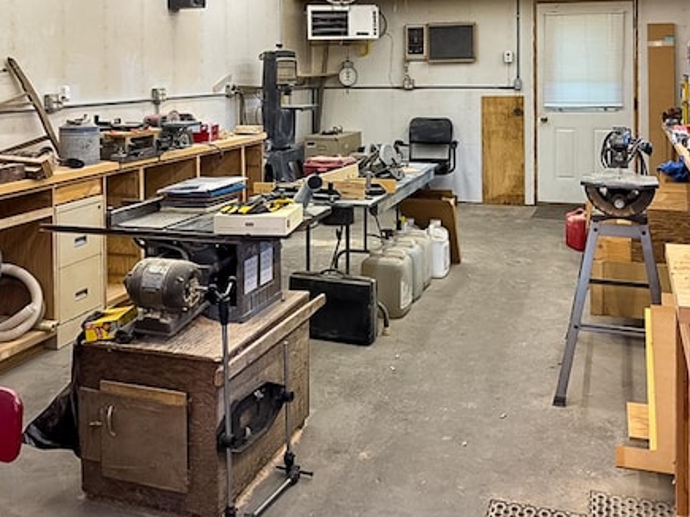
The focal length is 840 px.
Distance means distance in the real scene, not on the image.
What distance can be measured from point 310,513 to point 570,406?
1.48 meters

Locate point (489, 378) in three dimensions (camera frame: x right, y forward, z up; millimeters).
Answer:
(726, 4221, -602)

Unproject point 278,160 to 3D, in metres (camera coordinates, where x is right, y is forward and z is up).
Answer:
(-0.62, 7.87, 0.91)

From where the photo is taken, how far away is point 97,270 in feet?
16.7

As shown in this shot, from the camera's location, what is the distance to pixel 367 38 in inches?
368

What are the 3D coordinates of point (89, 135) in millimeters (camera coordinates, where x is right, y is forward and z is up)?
(-1511, 5036, 727)

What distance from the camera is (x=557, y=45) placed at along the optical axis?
9274 mm

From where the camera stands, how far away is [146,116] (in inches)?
264

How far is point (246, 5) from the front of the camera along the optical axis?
8.38 m

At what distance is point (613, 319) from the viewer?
16.6 feet

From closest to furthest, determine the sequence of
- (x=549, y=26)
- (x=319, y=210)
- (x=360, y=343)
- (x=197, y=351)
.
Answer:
(x=197, y=351)
(x=319, y=210)
(x=360, y=343)
(x=549, y=26)

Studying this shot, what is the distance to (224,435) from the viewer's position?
2.79m

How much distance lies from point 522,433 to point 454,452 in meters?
0.35

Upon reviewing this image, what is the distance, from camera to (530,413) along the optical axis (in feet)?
12.3

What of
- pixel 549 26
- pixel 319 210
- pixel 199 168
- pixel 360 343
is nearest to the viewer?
pixel 319 210

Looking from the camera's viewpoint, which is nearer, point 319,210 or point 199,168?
point 319,210

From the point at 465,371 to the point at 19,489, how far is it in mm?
2192

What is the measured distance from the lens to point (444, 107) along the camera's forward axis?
9.78 metres

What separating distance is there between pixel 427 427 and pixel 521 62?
6.69 metres

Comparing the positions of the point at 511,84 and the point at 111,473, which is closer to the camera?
the point at 111,473

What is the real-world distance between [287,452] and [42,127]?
3.39 m

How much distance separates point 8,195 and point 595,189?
288cm

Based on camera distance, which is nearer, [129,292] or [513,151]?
[129,292]
